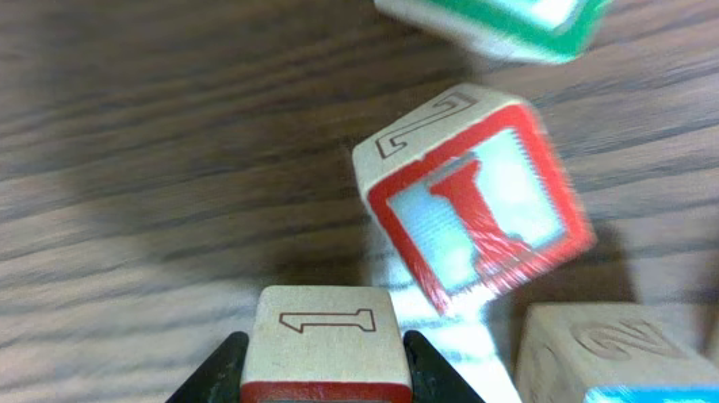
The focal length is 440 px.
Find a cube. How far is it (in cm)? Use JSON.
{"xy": [325, 383], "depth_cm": 7.2}
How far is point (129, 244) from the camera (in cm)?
11.0
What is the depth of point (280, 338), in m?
0.081
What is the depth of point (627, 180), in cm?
10.2
